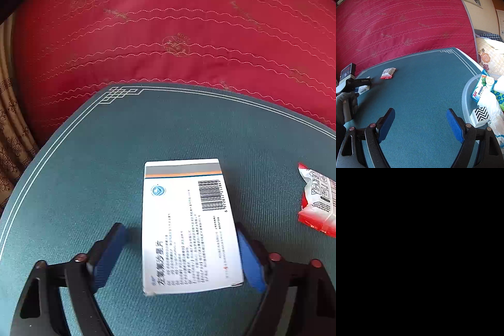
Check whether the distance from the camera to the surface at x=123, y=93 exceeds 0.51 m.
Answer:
No
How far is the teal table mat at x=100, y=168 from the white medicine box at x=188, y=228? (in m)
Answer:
About 0.118 m
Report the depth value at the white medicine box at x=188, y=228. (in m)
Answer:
About 0.098 m
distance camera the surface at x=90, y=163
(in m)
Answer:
About 0.171 m
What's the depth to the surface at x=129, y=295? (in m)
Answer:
About 0.088 m
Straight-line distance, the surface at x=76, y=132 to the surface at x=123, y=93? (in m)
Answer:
About 0.128 m
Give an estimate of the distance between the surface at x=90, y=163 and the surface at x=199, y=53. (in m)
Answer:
About 0.361 m
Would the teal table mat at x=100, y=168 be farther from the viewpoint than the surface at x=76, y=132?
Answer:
No
